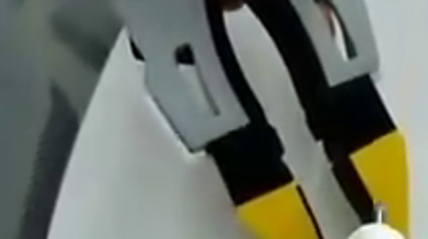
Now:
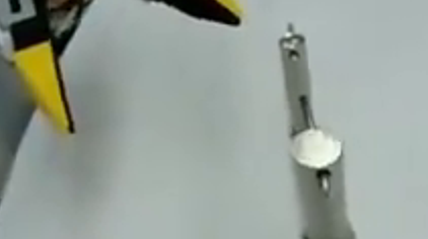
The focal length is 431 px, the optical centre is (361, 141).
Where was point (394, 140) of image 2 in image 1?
out of view
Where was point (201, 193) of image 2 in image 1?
hidden
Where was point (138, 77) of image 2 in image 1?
hidden
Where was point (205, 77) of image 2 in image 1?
hidden
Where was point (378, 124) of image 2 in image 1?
out of view
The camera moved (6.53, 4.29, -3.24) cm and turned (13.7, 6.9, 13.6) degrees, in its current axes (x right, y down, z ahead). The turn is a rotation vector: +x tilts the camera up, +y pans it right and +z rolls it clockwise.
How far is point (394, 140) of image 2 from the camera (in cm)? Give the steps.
In image 1: out of view, so can't triangulate
Estimated depth ≈ 24.7 cm
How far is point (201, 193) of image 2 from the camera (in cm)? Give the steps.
In image 1: hidden, so can't triangulate
Estimated depth ≈ 21.9 cm
